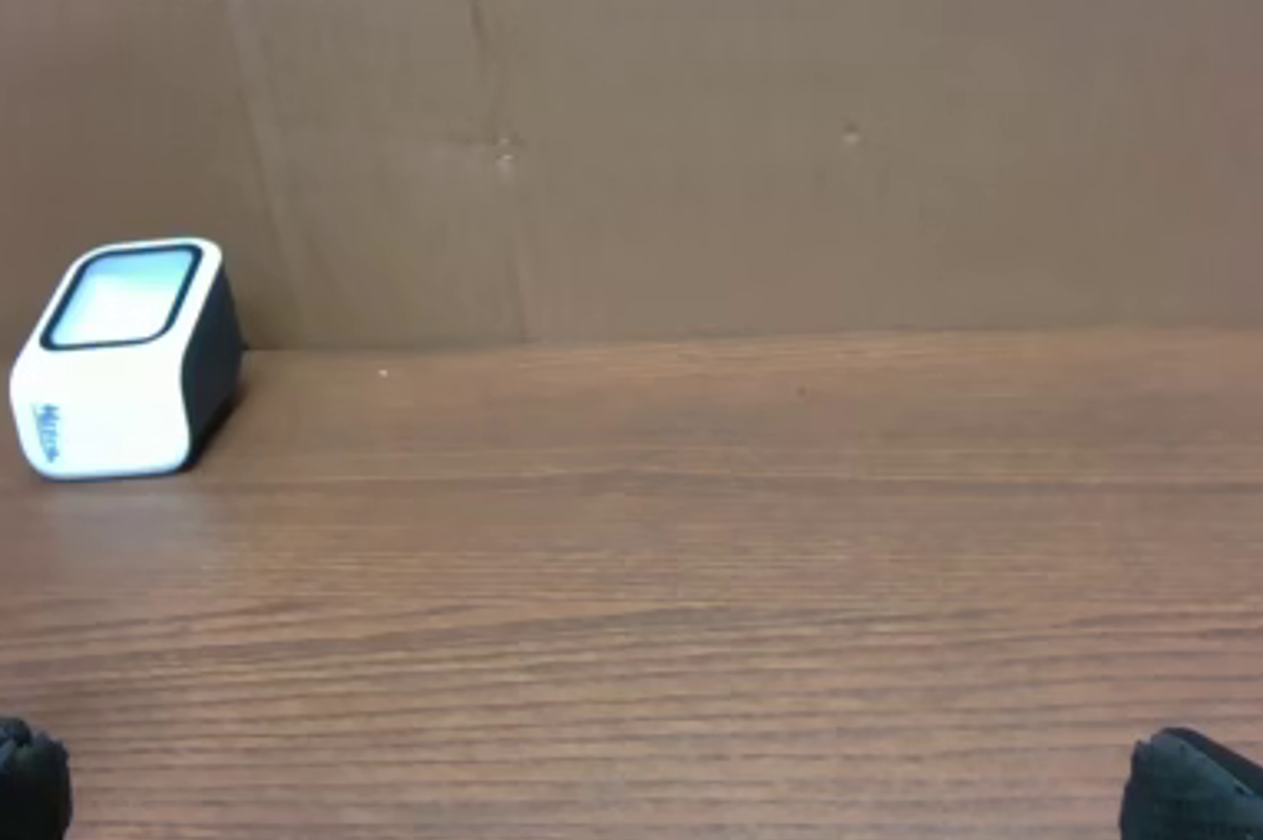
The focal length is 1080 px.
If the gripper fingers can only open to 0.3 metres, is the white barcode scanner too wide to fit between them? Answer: No
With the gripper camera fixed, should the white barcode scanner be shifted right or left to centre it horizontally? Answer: Right
